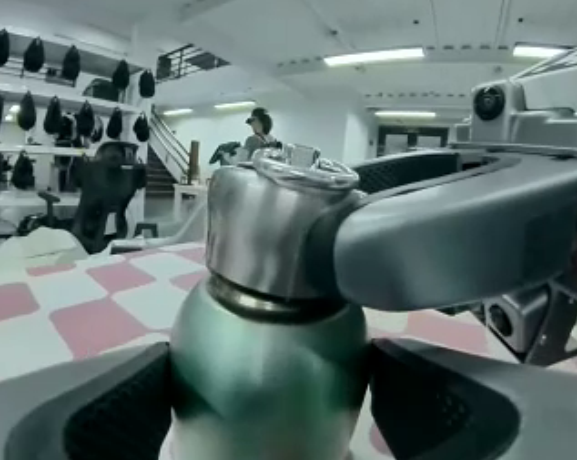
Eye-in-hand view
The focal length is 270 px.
distance camera to the green metal bottle near 268,415 - 3 in
distance pixel 197,270 to pixel 277,220 - 12 in
the lid near 272,226 z distance from camera - 3 in
pixel 404,104 camera distance - 172 in
